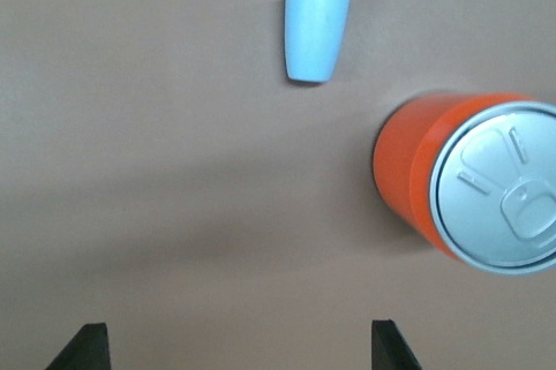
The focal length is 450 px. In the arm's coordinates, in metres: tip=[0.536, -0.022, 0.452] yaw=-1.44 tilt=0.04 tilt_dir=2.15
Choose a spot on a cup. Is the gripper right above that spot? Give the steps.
Cup: pixel (315, 34)
Where the gripper would land: (271, 164)
Error right in the picture ~ 0.057 m
Error up in the picture ~ 0.167 m
Picture right, in the arm's axes = (cos(yaw), sin(yaw)) = (cos(-1.44), sin(-1.44)) = (0.130, -0.991)
Picture up, in the arm's axes = (-sin(yaw), cos(yaw)) = (0.991, 0.130)
Move = error right * picture right + error up * picture up = 0.057 * (0.130, -0.991) + 0.167 * (0.991, 0.130) = (0.173, -0.035) m
Target = tip + move = (0.536, -0.022) + (0.173, -0.035) = (0.709, -0.057) m
Distance to move = sqrt(0.173**2 + (-0.035)**2) = 0.177 m
Lined up (within 0.02 m)? 0.177 >= 0.02, so no
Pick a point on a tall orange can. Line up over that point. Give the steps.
Tall orange can: pixel (487, 181)
Where the gripper would land: (271, 164)
Error right in the picture ~ 0.205 m
Error up in the picture ~ 0.009 m (measured in the arm's xy plane; from this camera angle, the point appears below the landing spot)
Picture right, in the arm's axes = (cos(yaw), sin(yaw)) = (cos(-1.44), sin(-1.44)) = (0.130, -0.991)
Picture up, in the arm's axes = (-sin(yaw), cos(yaw)) = (0.991, 0.130)
Move = error right * picture right + error up * picture up = 0.205 * (0.130, -0.991) + 0.009 * (0.991, 0.130) = (0.036, -0.202) m
Target = tip + move = (0.536, -0.022) + (0.036, -0.202) = (0.572, -0.224) m
Distance to move = sqrt(0.036**2 + (-0.202)**2) = 0.205 m
Lined up already (within 0.02 m)? 0.205 >= 0.02, so no
